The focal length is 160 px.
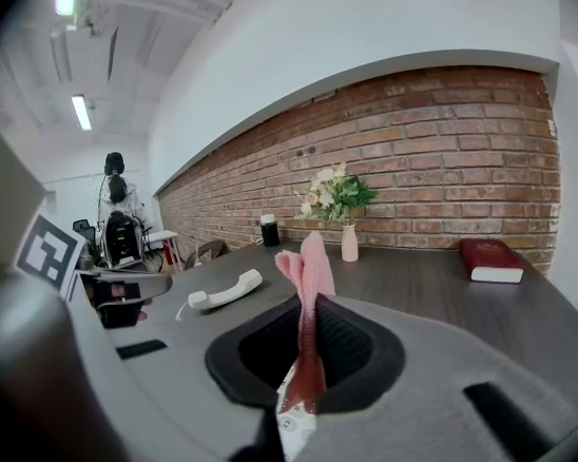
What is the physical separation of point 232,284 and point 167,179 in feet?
7.731

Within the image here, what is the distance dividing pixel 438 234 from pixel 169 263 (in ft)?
11.448

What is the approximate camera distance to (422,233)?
1.543ft

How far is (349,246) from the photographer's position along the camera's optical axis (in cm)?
52.0

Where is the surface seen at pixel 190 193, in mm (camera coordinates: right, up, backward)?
(-1203, 429, -1759)

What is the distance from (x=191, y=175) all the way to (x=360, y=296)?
198.8 cm

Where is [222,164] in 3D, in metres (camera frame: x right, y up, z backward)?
(-0.543, 0.521, -1.164)

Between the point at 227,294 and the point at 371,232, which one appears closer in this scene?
the point at 227,294

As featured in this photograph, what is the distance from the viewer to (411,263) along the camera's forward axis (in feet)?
1.372

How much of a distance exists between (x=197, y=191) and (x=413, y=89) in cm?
191.1

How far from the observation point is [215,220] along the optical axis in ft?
4.701

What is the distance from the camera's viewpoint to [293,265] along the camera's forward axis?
0.121 metres

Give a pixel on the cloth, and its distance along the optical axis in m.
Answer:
(308, 297), 0.105 m

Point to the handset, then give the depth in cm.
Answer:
(227, 296), 40.6 cm

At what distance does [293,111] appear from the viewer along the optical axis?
0.665 metres

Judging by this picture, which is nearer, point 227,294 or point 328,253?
point 227,294

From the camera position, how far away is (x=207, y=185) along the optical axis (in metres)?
1.404

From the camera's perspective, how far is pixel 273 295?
16.29 inches

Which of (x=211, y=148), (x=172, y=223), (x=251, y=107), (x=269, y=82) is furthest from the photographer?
(x=172, y=223)
